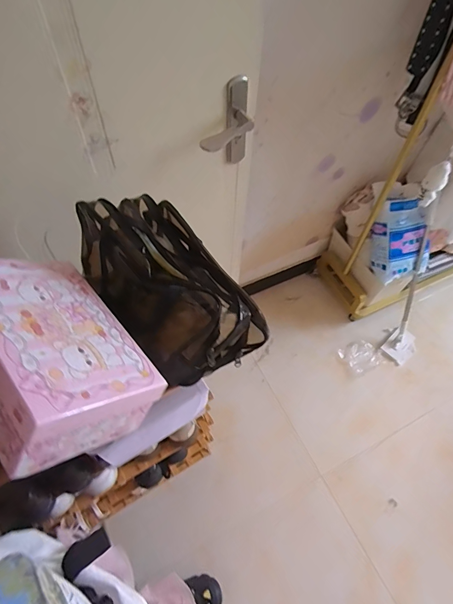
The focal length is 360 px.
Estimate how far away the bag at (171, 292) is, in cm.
59.8
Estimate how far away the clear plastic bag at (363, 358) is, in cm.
151.4
